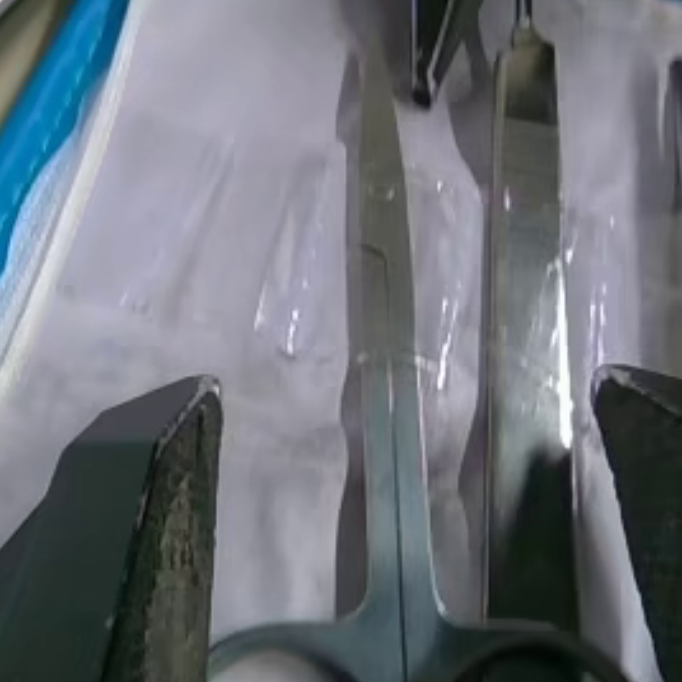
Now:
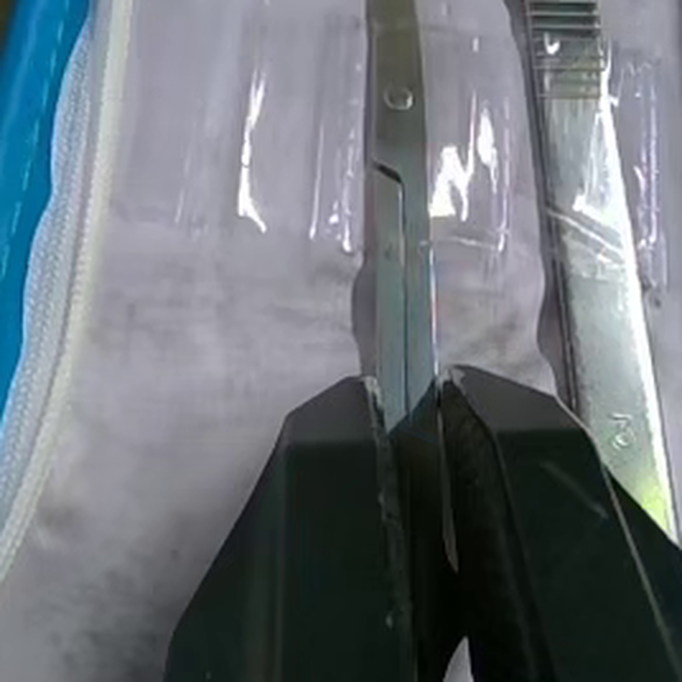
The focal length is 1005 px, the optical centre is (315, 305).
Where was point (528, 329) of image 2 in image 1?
[456, 460]
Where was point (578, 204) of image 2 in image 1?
[523, 341]
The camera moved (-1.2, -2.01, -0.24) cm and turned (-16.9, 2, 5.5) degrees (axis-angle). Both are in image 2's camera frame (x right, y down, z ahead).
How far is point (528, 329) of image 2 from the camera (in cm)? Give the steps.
Match in image 1: (456, 460)
Lens distortion: small
Without the rotation = (456, 460) rotated by (16.9, -2, -5.5) degrees = (420, 149)
Parallax in y = 149 - 329 = -180 px
Pixels from centre = 149 - 305 = -156 px
Depth = (focal length * move down - pixels from centre * move ahead) / parallax = (1005 * (-2.01) - (-156) * (-0.24)) / (-180) = (-2020.05 - 37.44) / (-180) = -2057.49 / (-180) = 11.4 cm
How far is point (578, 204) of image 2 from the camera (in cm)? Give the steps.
Match in image 1: (523, 341)
Lens distortion: small
Without the rotation = (523, 341) rotated by (16.9, -2, -5.5) degrees = (481, 20)
Parallax in y = 20 - 204 = -184 px
Pixels from centre = 20 - 305 = -285 px
Depth = (focal length * move down - pixels from centre * move ahead) / parallax = (1005 * (-2.01) - (-285) * (-0.24)) / (-184) = (-2020.05 - 68.4) / (-184) = -2088.45 / (-184) = 11.4 cm
